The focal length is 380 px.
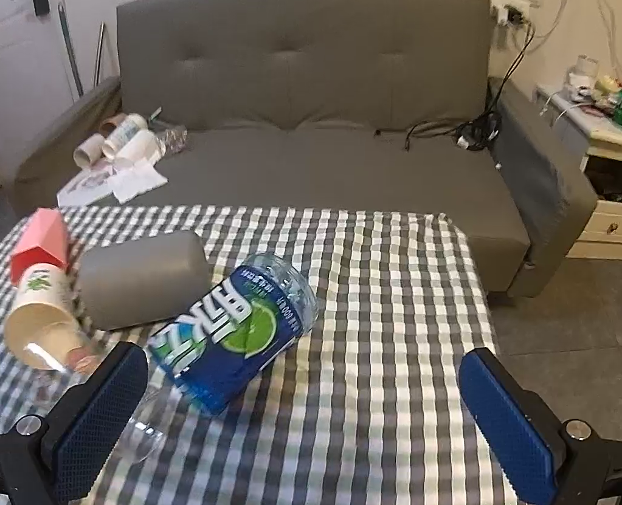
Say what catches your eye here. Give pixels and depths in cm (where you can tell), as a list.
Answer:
- nightstand (616, 170): 101.0 cm
- pink carton (41, 244): 29.1 cm
- grey sofa (305, 122): 103.4 cm
- blue-labelled water bottle (239, 331)

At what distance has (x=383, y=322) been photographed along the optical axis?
11.60 inches

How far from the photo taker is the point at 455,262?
342 millimetres

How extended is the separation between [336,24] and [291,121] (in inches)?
12.22

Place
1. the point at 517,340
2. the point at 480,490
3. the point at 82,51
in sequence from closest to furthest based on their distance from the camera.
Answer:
the point at 480,490, the point at 517,340, the point at 82,51

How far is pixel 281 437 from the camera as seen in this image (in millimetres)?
226

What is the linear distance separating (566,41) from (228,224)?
3.983 ft

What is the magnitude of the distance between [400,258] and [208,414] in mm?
223

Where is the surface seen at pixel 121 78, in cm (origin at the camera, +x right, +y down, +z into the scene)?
(-61.8, -56.3, 101.8)

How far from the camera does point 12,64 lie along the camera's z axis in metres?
1.085

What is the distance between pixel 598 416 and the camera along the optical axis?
63.5cm

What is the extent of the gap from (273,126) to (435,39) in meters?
0.530

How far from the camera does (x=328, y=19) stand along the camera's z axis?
0.874 meters

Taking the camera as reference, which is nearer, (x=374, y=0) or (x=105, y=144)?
(x=374, y=0)

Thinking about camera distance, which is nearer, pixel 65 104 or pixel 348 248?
pixel 348 248

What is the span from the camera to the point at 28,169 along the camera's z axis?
74.0 centimetres

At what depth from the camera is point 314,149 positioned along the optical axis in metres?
0.933

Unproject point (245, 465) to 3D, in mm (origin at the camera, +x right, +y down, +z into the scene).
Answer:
(-41, 137, 210)
